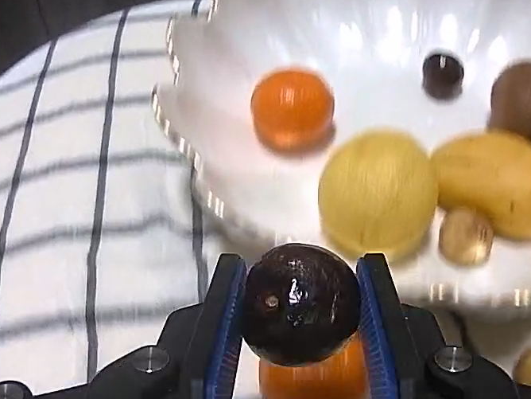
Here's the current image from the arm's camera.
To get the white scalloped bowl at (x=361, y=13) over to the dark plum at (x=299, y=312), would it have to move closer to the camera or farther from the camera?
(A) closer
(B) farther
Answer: A
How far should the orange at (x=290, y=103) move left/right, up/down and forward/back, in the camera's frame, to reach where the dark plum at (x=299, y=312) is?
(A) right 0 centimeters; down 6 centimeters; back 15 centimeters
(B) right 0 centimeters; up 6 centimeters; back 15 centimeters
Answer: A
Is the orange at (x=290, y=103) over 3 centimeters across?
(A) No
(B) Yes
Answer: B
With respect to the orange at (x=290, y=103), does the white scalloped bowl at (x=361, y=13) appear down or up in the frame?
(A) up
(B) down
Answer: A
